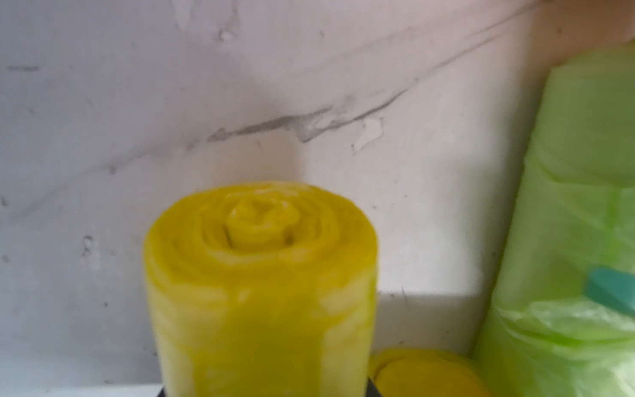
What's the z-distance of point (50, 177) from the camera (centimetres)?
It's roughly 6.2 cm from the lens.
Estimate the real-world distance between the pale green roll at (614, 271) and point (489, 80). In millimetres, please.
Roughly 53 mm.
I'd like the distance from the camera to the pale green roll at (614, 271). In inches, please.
The depth is 3.0 in.
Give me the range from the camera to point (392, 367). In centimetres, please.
It's 10.4 cm away.
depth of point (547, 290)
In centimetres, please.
Close to 8.6 cm.
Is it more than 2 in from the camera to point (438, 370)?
yes
